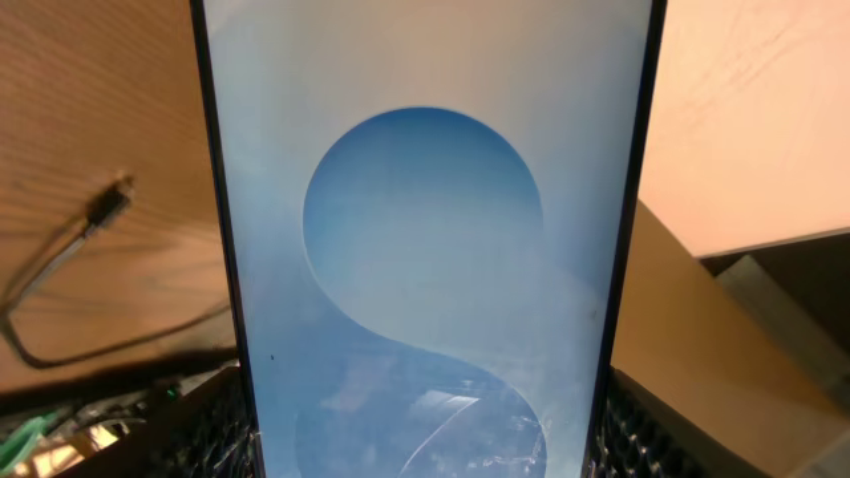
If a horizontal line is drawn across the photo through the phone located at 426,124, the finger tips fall below it.
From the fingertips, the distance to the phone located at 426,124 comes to 6 centimeters.
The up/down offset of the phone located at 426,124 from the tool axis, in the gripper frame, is 6 centimeters up.
